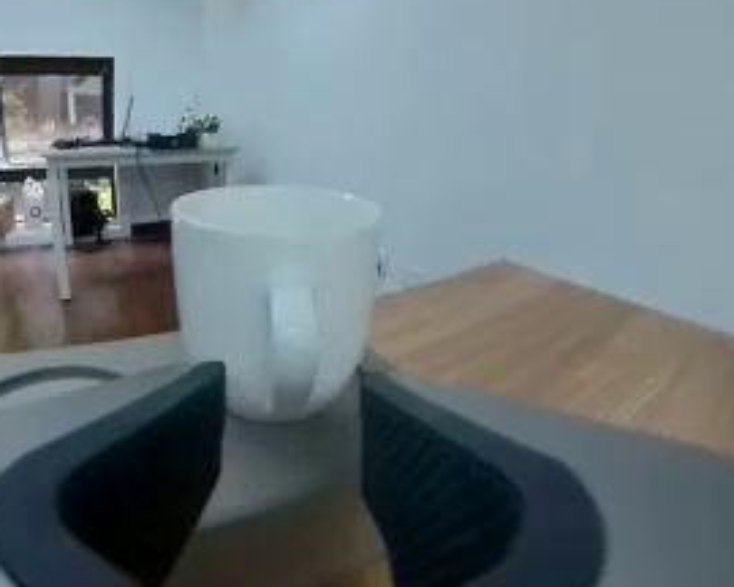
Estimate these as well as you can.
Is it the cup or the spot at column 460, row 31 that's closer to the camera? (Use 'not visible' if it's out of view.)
the cup
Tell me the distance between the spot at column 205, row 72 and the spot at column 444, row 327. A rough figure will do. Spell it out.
two hundred ninety-nine centimetres
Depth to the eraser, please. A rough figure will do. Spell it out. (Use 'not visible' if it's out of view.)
not visible
